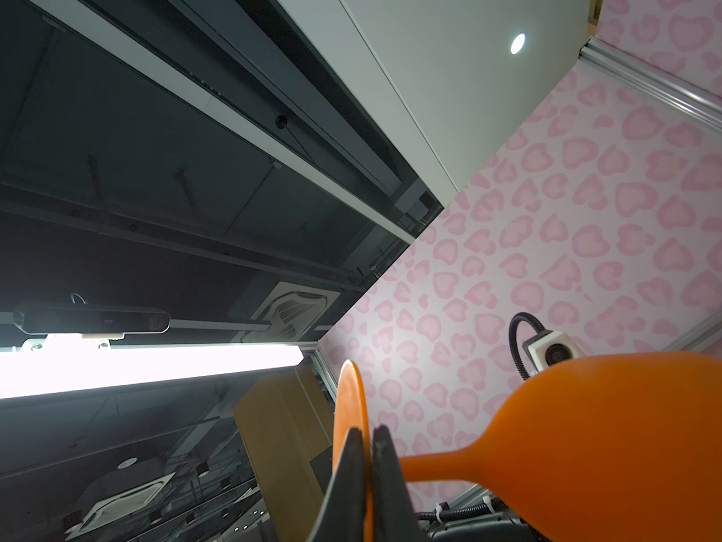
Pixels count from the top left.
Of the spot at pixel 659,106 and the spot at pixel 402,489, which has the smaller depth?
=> the spot at pixel 402,489
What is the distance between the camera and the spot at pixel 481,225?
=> 31.4 inches
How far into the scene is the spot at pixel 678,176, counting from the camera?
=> 23.9 inches
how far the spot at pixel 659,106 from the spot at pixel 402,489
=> 36.4 inches
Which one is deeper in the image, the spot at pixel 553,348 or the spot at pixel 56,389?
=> the spot at pixel 56,389
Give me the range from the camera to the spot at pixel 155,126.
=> 82.3 inches
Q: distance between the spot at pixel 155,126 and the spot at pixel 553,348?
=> 102.5 inches
